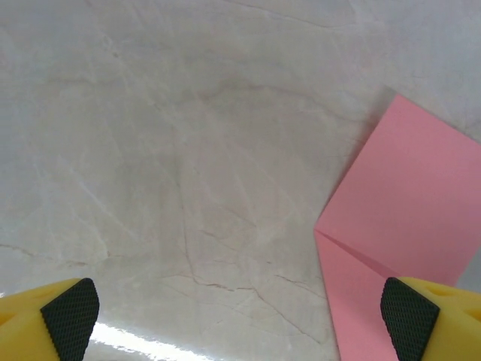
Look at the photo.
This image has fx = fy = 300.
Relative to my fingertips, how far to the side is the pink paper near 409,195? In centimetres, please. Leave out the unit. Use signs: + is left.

-11.9

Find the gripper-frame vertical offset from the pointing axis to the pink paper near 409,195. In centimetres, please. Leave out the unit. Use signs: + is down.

2.5

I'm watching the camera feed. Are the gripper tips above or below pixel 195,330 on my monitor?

above

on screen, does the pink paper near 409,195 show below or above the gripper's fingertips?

above

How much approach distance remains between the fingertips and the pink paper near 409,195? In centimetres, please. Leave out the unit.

10.8

